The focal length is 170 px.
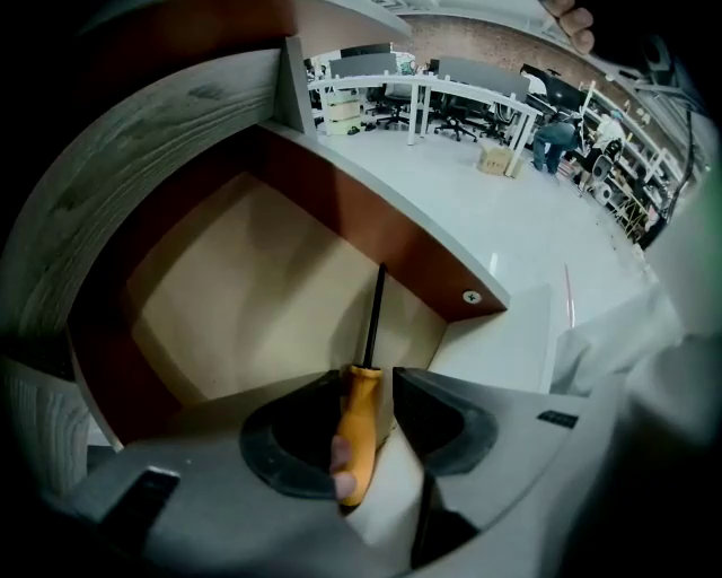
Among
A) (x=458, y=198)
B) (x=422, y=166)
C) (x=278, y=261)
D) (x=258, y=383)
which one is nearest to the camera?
(x=258, y=383)

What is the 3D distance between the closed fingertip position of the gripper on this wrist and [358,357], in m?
0.01

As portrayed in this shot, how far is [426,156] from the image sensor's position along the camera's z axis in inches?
56.30

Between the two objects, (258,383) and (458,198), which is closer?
(258,383)

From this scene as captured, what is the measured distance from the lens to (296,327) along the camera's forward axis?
105 millimetres

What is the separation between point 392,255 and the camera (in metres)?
0.12

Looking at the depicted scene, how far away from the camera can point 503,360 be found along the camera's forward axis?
0.07 meters

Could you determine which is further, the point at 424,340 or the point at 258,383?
the point at 424,340

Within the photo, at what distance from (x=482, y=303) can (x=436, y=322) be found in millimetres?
45

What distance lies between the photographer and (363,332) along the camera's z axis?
0.12 m

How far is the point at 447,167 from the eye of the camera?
4.295ft

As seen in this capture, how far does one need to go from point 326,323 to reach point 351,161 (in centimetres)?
10.1

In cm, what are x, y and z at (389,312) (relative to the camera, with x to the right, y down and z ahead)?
(2.0, 2.0, 12.6)

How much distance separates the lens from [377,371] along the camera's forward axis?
3.82 inches

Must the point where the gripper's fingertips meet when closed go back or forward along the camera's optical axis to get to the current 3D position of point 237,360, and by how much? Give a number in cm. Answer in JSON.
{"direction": "back", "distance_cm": 2.1}

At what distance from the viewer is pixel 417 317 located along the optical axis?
0.13 m

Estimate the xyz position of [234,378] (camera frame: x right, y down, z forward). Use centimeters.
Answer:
(-8.2, 5.9, 8.5)

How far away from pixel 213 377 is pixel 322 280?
9.9cm

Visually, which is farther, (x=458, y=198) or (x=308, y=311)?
(x=458, y=198)

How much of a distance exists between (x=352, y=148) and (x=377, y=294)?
2133 mm

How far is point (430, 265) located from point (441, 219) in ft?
3.46

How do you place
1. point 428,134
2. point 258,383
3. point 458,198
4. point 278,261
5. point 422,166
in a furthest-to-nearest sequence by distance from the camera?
point 428,134, point 422,166, point 458,198, point 278,261, point 258,383

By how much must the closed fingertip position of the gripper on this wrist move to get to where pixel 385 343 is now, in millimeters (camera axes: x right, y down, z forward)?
(8, -12, 9)

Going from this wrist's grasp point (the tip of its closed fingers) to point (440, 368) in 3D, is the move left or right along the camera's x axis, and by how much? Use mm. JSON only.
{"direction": "right", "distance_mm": 47}

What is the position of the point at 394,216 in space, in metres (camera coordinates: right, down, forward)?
(0.017, -0.038, 0.088)

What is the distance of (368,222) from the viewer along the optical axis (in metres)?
0.10
